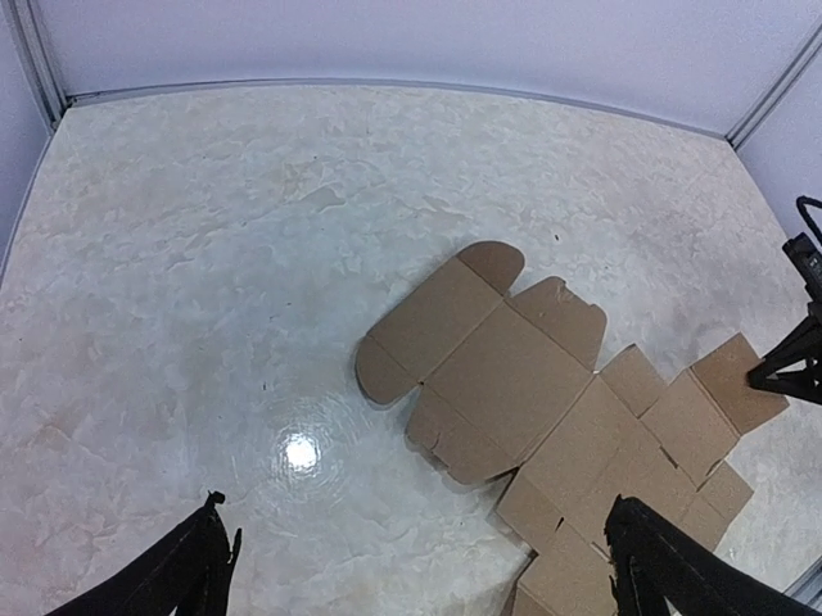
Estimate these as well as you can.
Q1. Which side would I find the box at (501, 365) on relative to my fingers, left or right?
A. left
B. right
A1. B

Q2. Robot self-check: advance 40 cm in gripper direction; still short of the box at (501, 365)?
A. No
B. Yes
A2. A

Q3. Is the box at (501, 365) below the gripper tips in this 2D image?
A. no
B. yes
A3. A

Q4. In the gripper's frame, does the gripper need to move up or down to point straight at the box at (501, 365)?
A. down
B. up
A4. A

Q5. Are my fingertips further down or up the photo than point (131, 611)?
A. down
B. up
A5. B

